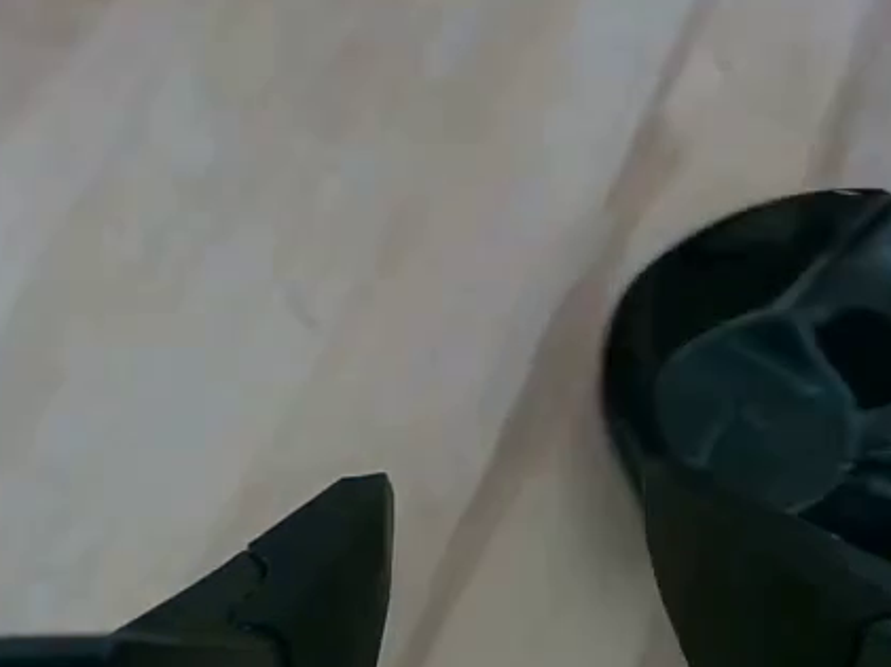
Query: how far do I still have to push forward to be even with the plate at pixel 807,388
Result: 3.7 centimeters.
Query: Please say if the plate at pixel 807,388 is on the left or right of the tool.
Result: right
